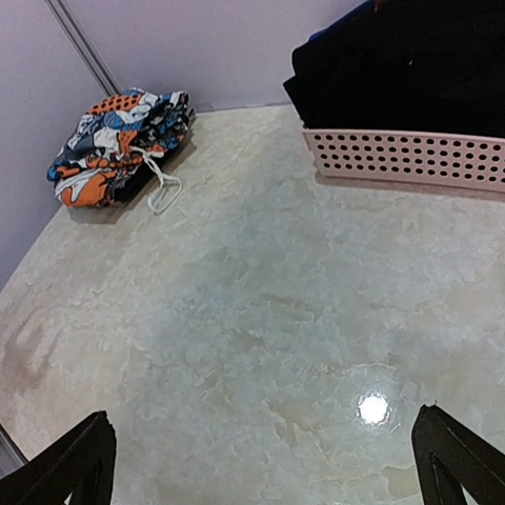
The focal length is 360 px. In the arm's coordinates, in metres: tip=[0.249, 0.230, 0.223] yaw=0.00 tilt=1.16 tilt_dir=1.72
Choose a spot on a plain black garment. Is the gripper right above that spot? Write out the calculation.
Plain black garment: pixel (417, 65)
Going straight down, the gripper lands at: (356, 474)
Error right in the picture ≈ 0.161 m
Error up in the picture ≈ 0.353 m
Picture right, in the arm's axes = (cos(yaw), sin(yaw)) = (cos(0.00), sin(0.00)) = (1.000, 0.000)
Picture up, in the arm's axes = (-sin(yaw), cos(yaw)) = (0.000, 1.000)
Move = error right * picture right + error up * picture up = 0.161 * (1.000, 0.000) + 0.353 * (0.000, 1.000) = (0.161, 0.353) m
New position = tip + move = (0.249, 0.230) + (0.161, 0.353) = (0.410, 0.583) m
Length of the move = sqrt(0.161^2 + 0.353^2) = 0.388 m
Lined up (within 0.02 m)? 0.388 >= 0.02, so no
